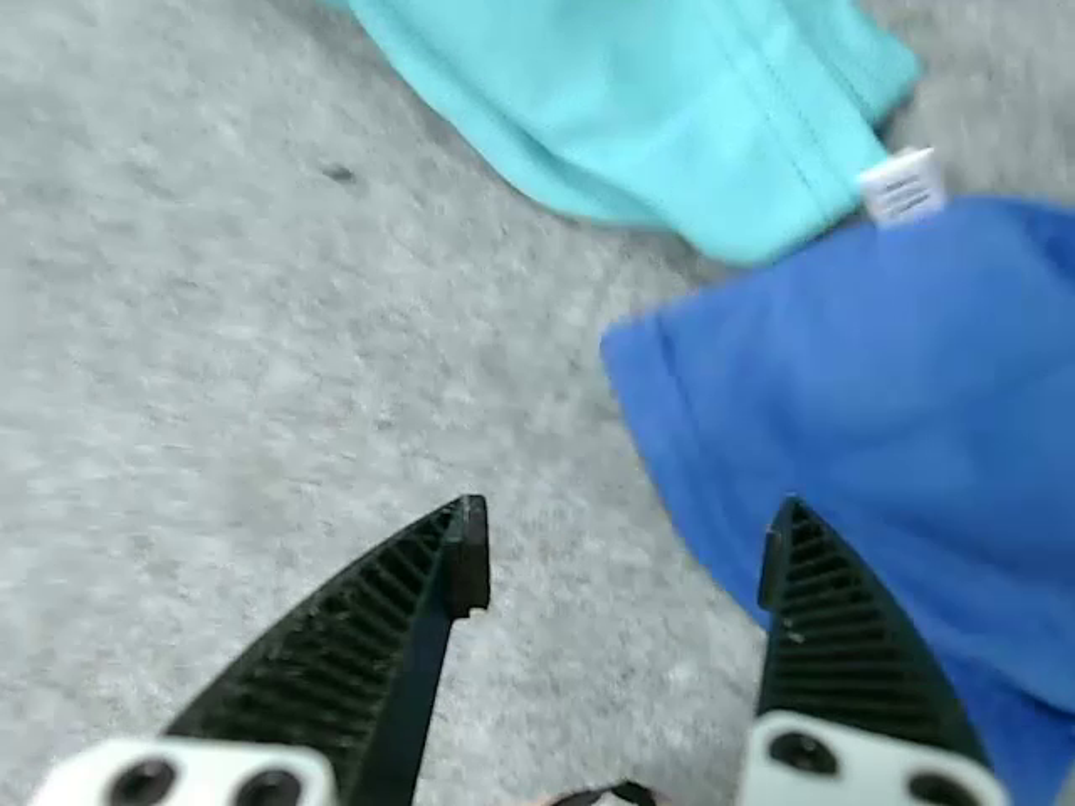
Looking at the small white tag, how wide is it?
18 mm
